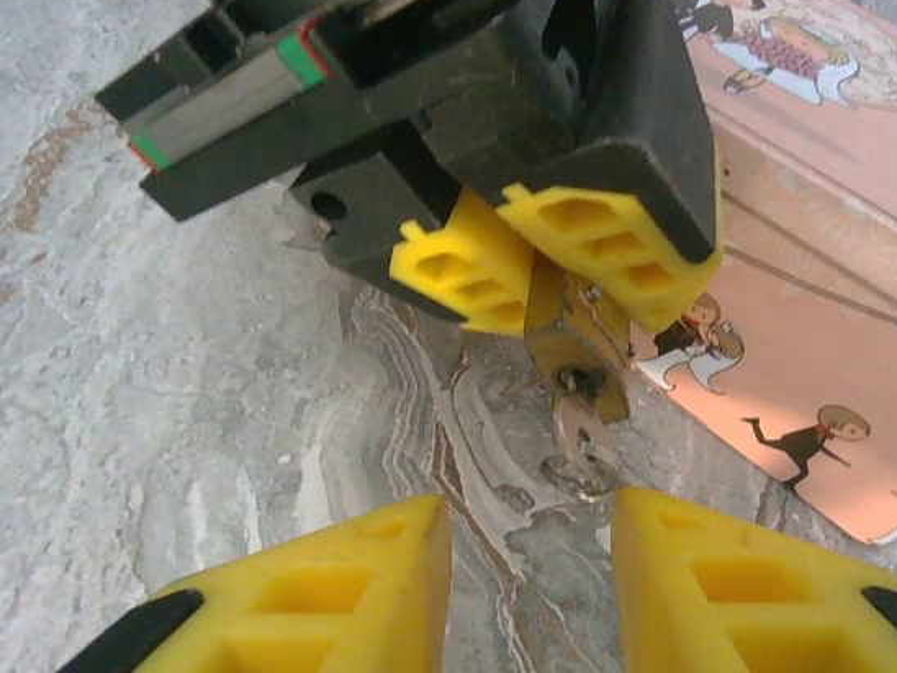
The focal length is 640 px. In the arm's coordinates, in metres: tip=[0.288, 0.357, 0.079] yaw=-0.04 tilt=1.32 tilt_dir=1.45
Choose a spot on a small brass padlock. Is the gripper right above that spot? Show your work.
Small brass padlock: at (588, 362)
Where the gripper would land: (448, 657)
Error right in the image ≈ 0.007 m
Error up in the image ≈ 0.024 m
Image right, in the arm's axes = (cos(yaw), sin(yaw)) = (cos(-0.04), sin(-0.04)) = (0.999, -0.040)
Image up, in the arm's axes = (-sin(yaw), cos(yaw)) = (0.040, 0.999)
Move = error right · image right + error up · image up = 0.007 · (0.999, -0.040) + 0.024 · (0.040, 0.999) = (0.008, 0.024) m
Target = tip + move = (0.288, 0.357) + (0.008, 0.024) = (0.296, 0.381) m
Length of the move = √(0.008² + 0.024²) = 0.025 m
Lined up (within 0.02 m)? 0.025 ≥ 0.02, so no
